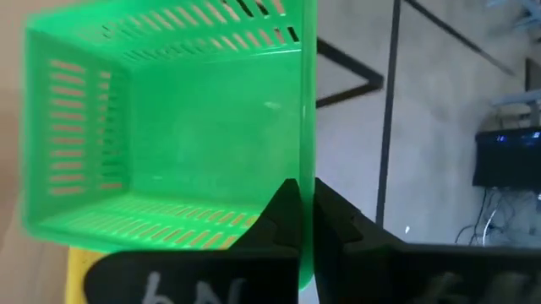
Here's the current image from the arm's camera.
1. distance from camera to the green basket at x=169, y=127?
Somewhere near 8.1 inches.
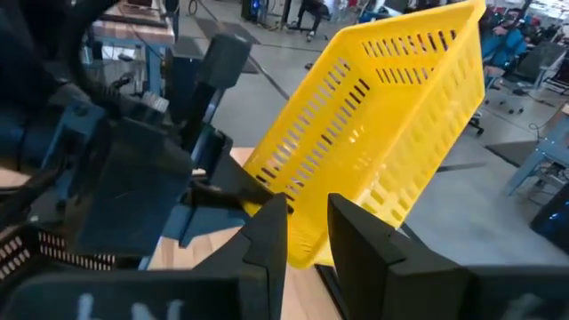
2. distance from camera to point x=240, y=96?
Somewhere near 119.8 inches.
